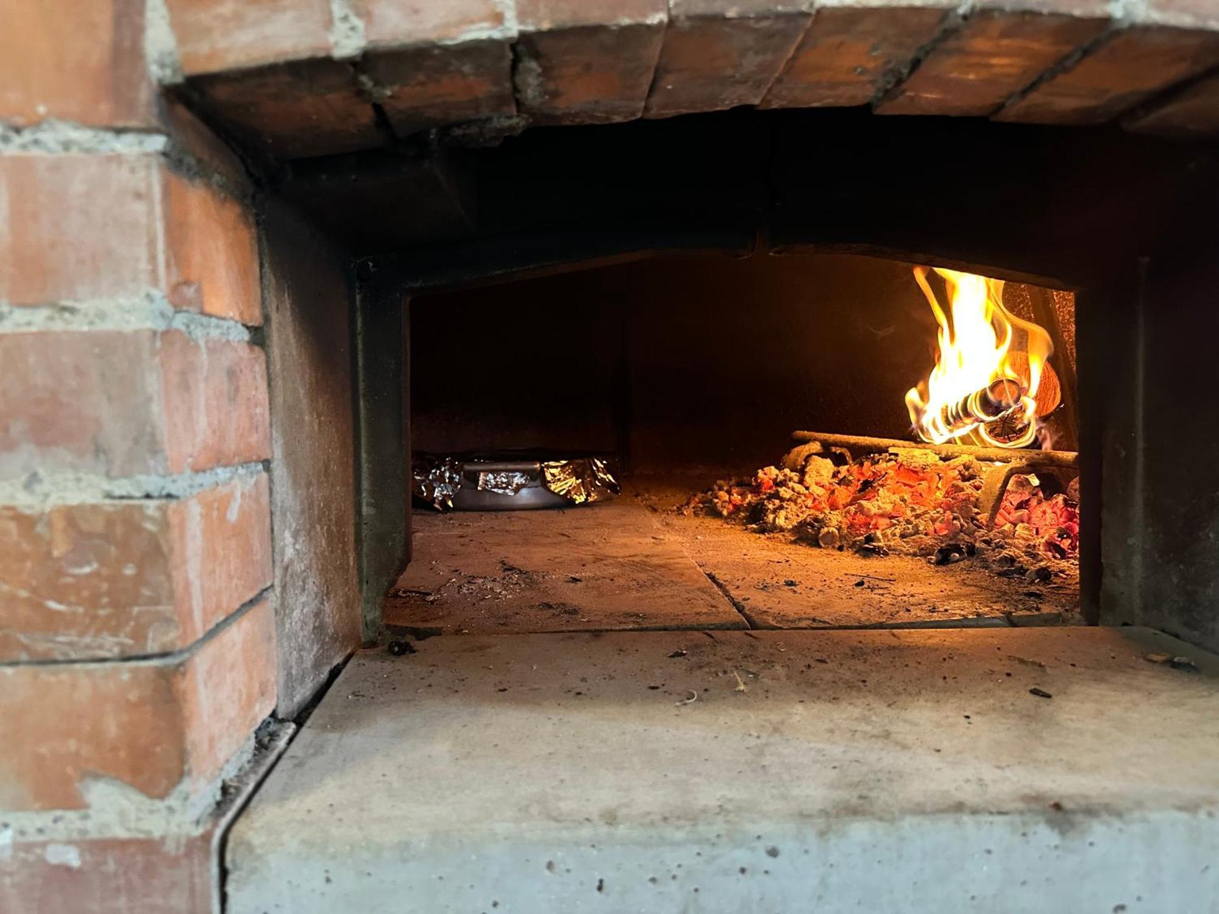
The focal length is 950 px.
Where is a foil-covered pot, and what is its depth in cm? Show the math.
Pixel: (508, 482)
Opposite edges: (413, 480), (615, 482)
Apparent size = √((615 − 413)² + (482 − 480)²) = 202 px
Physical size ≈ 28.0 cm
Depth = focal length × physical size ÷ apparent size = 950 × 28.0 ÷ 202 = 131.7 cm
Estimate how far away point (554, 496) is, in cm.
131.7
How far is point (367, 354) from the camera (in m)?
0.709
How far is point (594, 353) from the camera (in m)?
1.565
